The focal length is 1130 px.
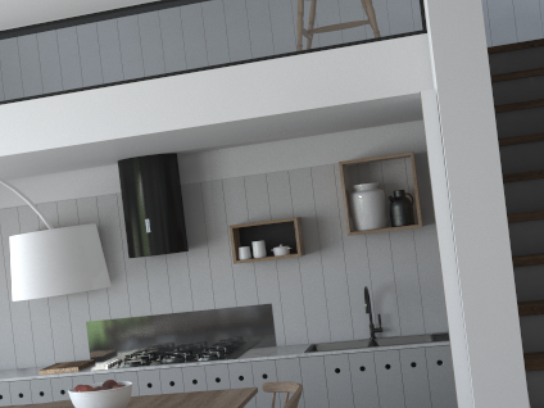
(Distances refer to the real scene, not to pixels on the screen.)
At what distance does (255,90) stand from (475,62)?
205cm

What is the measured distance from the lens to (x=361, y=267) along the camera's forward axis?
7.84m

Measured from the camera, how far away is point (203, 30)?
613 cm

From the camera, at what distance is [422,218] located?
778 centimetres

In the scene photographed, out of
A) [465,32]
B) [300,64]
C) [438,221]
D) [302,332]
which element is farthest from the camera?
[302,332]

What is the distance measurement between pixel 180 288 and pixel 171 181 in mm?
811

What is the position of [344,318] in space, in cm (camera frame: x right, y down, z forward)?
(48, 78, 785)

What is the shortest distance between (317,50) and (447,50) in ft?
6.20

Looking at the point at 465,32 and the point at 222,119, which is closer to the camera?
the point at 465,32

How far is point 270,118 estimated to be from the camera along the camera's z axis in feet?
20.3

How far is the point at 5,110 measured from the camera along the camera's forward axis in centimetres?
620

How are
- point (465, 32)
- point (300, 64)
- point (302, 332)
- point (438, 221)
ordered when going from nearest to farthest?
point (465, 32) → point (438, 221) → point (300, 64) → point (302, 332)

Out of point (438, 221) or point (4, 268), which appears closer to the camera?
point (438, 221)

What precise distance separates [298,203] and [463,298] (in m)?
3.82

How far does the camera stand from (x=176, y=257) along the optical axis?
8010mm

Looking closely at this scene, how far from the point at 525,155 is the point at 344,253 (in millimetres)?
2077

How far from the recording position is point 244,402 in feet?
18.3

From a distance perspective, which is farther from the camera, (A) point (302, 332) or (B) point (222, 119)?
(A) point (302, 332)

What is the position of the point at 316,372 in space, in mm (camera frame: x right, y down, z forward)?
(275, 1067, 7304)

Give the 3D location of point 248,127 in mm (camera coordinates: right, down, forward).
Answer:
(-142, -434, 6562)

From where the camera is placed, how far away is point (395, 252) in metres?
7.81

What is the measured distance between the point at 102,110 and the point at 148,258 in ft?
6.93

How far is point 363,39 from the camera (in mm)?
6015
